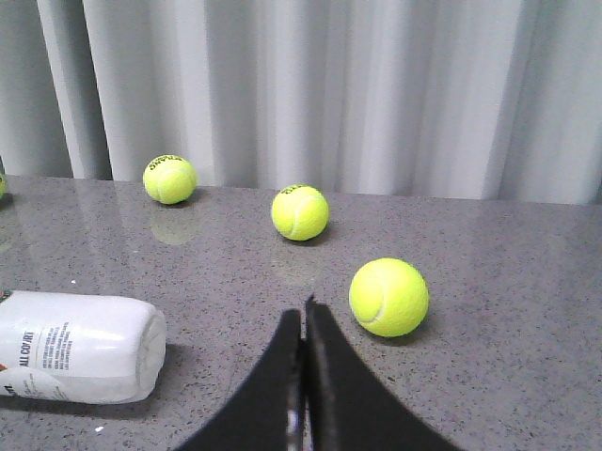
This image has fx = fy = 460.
How much jaw opening does the tennis ball at (388,291) require, in millimetres? No need to be exact.
Answer: 65
The tennis ball at (388,291) — depth, in millimetres? No need to be exact.
Answer: 374
